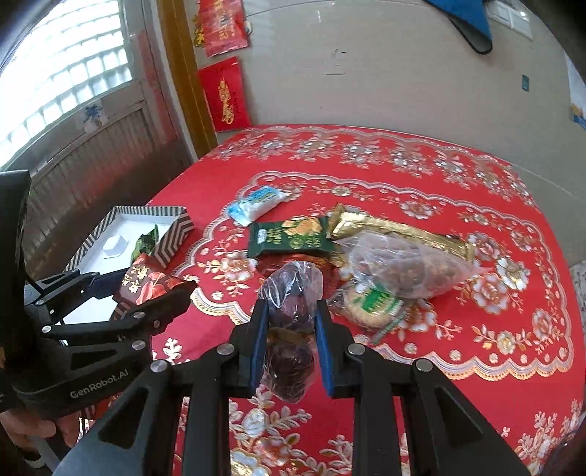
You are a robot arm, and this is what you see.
Question: Depth to the red packet at (220, 78), please.
Answer: 55.3 centimeters

Question: The blue-white packet at (267, 197) length?
Answer: 7.7 centimeters

Question: How far does the gold packet at (344, 223) lie from the point of view of this shot?
Answer: 23.8 centimeters

